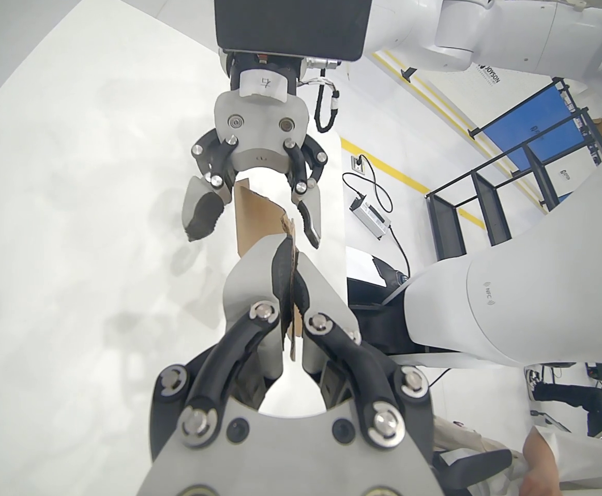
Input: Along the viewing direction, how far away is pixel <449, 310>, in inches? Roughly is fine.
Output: 18 in
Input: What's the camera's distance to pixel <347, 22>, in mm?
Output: 102 mm
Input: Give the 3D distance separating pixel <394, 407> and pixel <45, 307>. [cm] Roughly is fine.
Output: 35 cm
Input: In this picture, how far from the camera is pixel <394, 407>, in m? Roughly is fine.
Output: 0.06 m
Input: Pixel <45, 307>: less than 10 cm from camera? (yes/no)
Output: No
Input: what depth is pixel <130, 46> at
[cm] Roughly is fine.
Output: 41 cm
